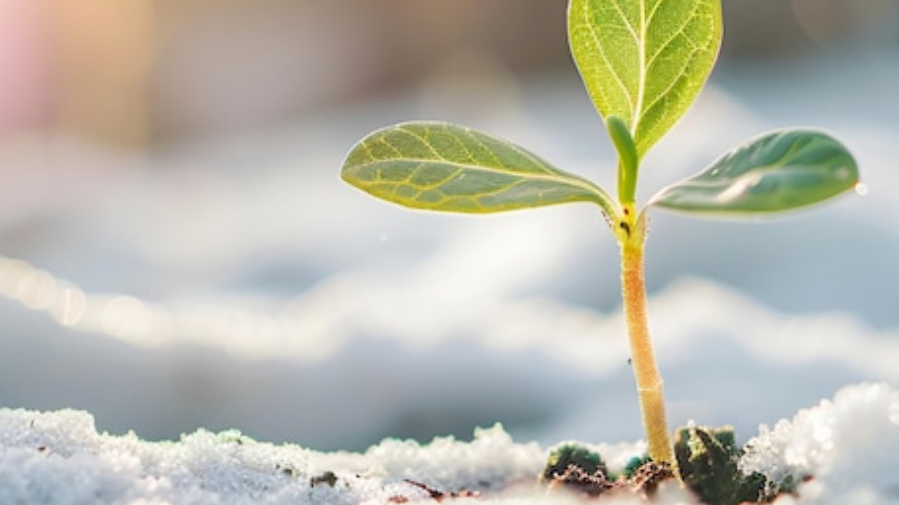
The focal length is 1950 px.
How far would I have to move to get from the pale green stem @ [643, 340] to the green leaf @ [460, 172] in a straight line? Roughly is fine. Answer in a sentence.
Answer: The real-world distance between the pale green stem @ [643, 340] and the green leaf @ [460, 172] is approximately 29 millimetres.
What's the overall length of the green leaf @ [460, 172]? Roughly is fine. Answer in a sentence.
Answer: The overall length of the green leaf @ [460, 172] works out to 30 millimetres.
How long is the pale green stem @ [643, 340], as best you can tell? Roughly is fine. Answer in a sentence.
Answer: A ruler laid along the pale green stem @ [643, 340] would read about 30 millimetres.
